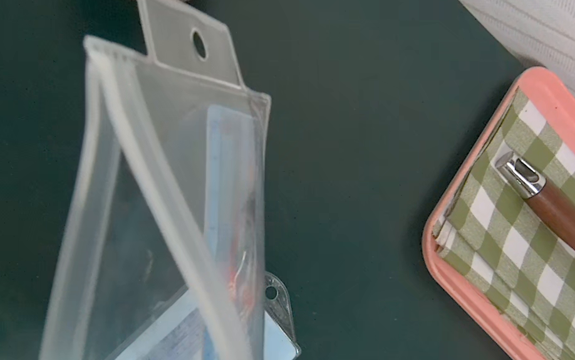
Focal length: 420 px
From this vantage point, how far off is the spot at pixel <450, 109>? 0.395 meters
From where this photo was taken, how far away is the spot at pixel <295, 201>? 0.314 meters
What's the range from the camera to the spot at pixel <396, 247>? 0.342 meters
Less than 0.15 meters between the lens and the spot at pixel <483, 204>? no
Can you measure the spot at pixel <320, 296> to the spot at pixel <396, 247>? 0.078 meters
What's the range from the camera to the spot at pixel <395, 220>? 0.347 meters
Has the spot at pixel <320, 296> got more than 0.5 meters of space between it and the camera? no
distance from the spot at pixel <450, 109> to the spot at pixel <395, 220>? 0.113 meters
